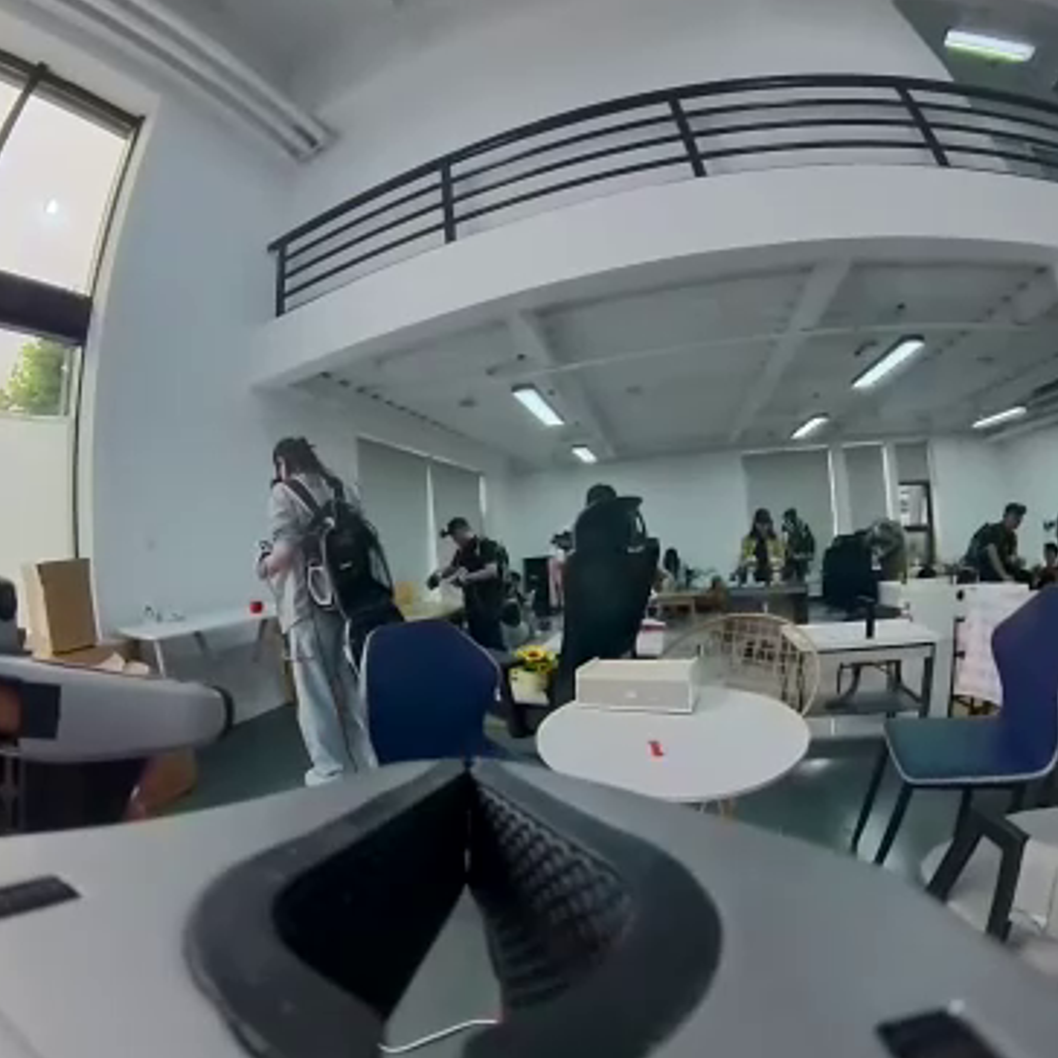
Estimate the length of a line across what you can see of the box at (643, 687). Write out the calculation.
Actual size ≈ 25.1 cm
Opposite edges: (576, 687), (699, 687)
Size in the image = 699 - 576 = 123 px
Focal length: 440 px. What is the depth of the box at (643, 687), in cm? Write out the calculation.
Depth = focal length * actual size / size in the image = 440 * 25.1 / 123 = 89.8 cm
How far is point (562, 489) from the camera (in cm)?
531.9
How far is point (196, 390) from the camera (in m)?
2.558
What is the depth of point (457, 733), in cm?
124.8
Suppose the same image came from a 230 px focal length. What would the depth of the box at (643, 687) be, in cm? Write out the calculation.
Depth = focal length * actual size / size in the image = 230 * 25.1 / 123 = 46.9 cm
